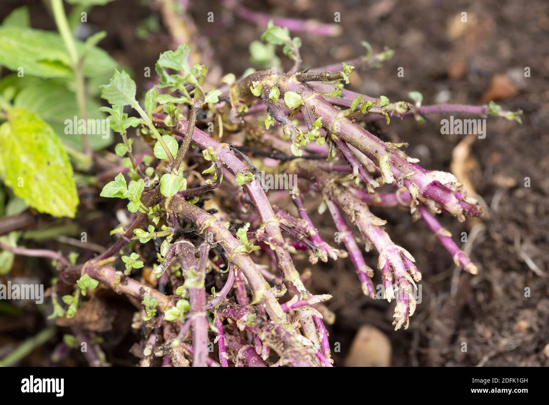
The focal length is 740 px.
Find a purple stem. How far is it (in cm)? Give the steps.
Position in the image: (263, 214)
Endpoints: (162, 114), (319, 343)
Apparent size = sqrt((319 - 162)**2 + (343 - 114)**2) = 278 px
Physical size ~ 8.1 cm
Distance = focal length * physical size / apparent size = 740 * 8.1 / 278 = 21.6 cm
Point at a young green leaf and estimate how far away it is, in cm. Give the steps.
Position in the image: (65, 113)
Endpoints: (18, 79), (112, 142)
Apparent size = sqrt((112 - 18)**2 + (142 - 79)**2) = 113 px
Physical size ~ 4.6 cm
Distance = focal length * physical size / apparent size = 740 * 4.6 / 113 = 30.1 cm
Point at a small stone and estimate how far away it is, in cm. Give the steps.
Position in the image: (369, 349)
Endpoints: (345, 365), (387, 337)
Apparent size = sqrt((387 - 345)**2 + (365 - 337)**2) = 50 px
Physical size ~ 1.9 cm
Distance = focal length * physical size / apparent size = 740 * 1.9 / 50 = 28.1 cm
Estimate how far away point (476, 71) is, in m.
0.345
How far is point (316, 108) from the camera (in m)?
0.219
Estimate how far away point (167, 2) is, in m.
0.353
